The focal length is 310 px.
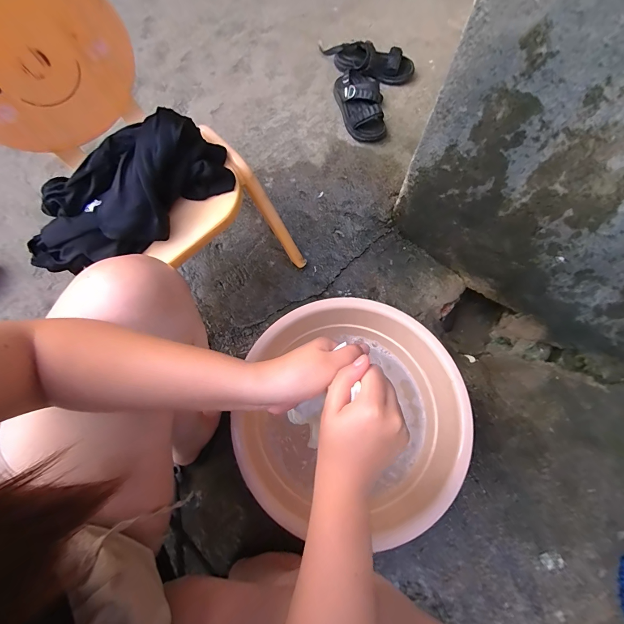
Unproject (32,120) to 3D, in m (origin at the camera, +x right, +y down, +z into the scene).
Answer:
(-0.431, -0.295, 0.482)

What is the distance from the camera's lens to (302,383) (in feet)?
0.937

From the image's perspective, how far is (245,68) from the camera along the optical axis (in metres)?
0.926

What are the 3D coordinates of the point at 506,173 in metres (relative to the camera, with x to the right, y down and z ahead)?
(0.348, -0.249, 0.560)

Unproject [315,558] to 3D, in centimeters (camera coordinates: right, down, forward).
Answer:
(0.3, 20.2, 25.7)

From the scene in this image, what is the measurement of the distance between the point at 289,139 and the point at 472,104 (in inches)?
20.33

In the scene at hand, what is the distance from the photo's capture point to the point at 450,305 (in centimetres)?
83.3

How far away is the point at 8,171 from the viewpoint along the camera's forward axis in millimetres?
903

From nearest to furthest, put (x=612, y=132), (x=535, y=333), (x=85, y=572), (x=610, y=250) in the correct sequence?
(x=85, y=572)
(x=612, y=132)
(x=610, y=250)
(x=535, y=333)

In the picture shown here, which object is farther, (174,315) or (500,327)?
(500,327)

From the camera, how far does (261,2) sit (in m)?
0.948

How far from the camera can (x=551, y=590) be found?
1.872 ft

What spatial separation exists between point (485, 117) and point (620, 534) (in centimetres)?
81.4

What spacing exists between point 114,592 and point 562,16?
79.5 centimetres

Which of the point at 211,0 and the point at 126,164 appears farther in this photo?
the point at 211,0

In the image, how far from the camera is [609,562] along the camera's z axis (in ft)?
1.926

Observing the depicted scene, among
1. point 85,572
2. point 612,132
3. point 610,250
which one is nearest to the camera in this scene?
point 85,572

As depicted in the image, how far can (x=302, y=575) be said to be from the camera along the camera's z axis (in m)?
0.255

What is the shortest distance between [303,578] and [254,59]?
1.189m

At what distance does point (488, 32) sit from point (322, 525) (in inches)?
24.99

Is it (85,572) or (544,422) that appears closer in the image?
(85,572)

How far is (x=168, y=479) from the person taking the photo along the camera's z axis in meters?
0.430

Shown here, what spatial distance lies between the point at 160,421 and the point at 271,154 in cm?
76.2
